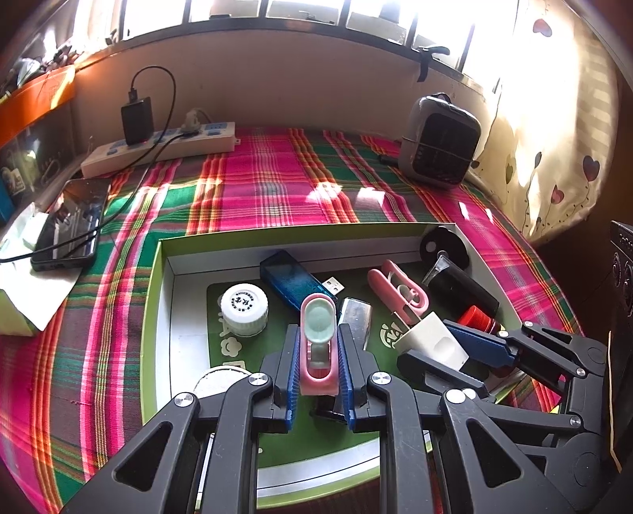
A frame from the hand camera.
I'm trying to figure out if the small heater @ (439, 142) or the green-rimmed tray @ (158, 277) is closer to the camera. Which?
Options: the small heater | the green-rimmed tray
the green-rimmed tray
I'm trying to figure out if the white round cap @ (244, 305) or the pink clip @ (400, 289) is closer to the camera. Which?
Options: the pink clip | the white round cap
the white round cap
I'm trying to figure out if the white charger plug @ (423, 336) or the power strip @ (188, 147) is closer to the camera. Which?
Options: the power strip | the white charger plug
the white charger plug
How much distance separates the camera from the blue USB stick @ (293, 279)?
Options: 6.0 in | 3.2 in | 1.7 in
6.0 in
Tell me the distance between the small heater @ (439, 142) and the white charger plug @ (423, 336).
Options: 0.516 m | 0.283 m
0.283 m
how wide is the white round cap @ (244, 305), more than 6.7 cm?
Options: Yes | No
No
